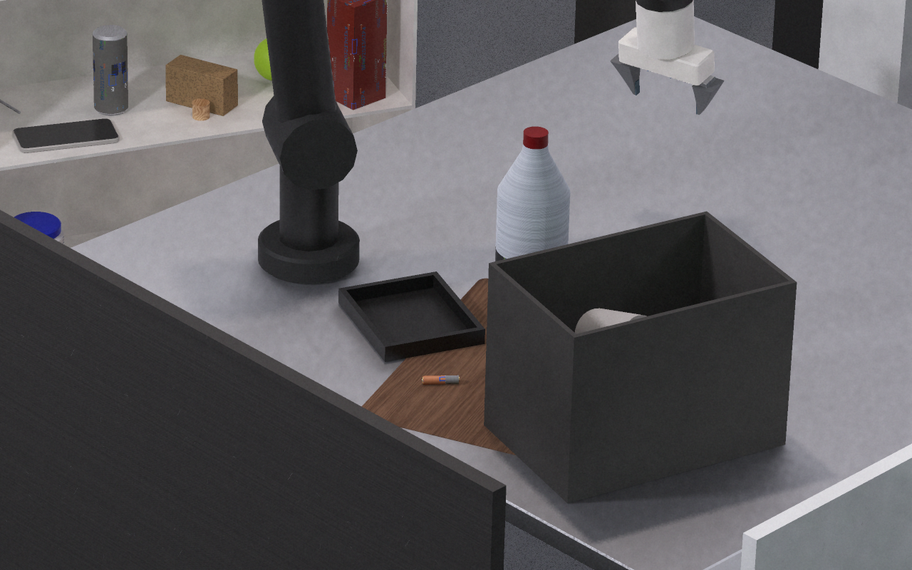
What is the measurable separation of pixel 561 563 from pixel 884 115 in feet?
2.543

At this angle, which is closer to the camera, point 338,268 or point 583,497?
point 583,497

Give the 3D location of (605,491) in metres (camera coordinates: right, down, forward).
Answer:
(0.174, 0.241, 4.823)

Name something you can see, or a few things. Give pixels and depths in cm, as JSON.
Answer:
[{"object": "tray", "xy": [411, 316], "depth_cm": 518.1}]

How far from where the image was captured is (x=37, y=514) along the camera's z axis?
498.7 centimetres

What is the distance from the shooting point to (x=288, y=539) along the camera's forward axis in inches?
182.14

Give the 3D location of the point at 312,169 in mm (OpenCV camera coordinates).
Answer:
(-180, -144, 5189)

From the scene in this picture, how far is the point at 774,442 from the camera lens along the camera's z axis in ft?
16.143

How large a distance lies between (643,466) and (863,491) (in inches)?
12.81

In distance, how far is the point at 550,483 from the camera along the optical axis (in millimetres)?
4830

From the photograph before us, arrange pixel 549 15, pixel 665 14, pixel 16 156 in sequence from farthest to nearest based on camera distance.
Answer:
pixel 549 15
pixel 16 156
pixel 665 14

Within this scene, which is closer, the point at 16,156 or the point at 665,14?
the point at 665,14

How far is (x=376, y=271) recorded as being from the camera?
5.292 meters

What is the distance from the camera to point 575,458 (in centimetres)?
477.7

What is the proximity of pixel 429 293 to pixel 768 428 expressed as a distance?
1.791ft

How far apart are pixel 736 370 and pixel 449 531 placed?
570 millimetres

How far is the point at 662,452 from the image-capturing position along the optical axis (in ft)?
15.880

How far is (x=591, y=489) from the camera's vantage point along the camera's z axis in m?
4.811
